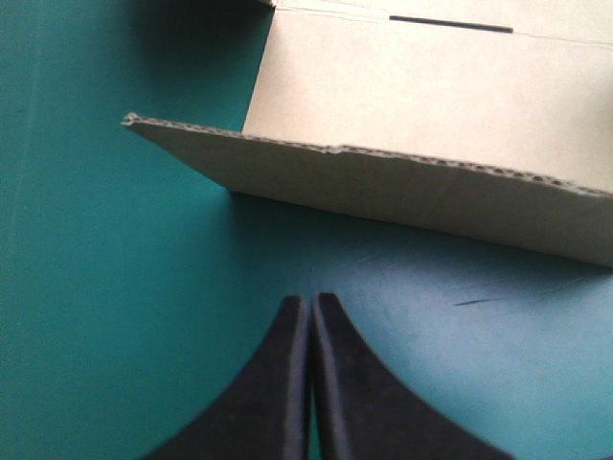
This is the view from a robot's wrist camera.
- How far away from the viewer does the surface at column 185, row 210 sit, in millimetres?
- 235 mm.
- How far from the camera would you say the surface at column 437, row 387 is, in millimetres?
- Somewhere near 199 mm.
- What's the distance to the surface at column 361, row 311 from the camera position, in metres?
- About 0.211 m.
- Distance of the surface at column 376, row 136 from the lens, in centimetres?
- I'd say 22.8 cm.
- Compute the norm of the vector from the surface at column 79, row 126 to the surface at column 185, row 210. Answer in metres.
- Around 0.079 m.
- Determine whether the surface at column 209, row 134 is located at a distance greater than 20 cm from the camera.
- No.
